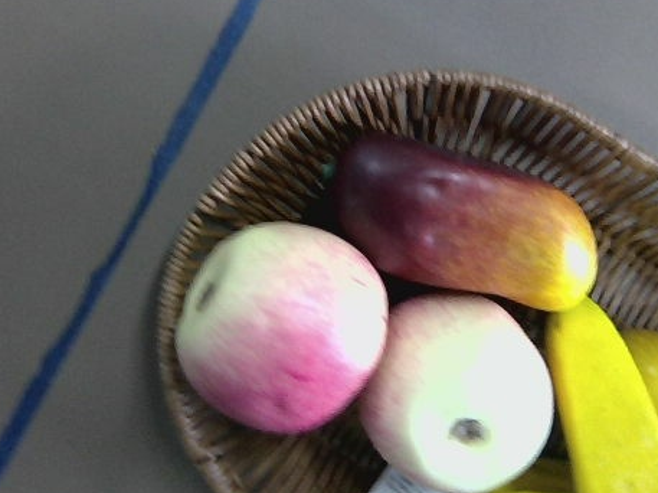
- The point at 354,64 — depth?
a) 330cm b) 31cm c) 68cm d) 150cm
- b
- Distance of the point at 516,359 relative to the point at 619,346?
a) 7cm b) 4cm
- b
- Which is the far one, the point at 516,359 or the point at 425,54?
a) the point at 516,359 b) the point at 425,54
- b
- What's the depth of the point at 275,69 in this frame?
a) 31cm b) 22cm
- a
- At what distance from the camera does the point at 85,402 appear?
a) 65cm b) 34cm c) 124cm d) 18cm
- b
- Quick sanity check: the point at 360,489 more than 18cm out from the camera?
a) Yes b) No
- a
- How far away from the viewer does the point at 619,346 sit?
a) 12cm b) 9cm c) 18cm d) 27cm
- d
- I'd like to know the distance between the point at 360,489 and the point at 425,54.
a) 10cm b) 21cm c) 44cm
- b
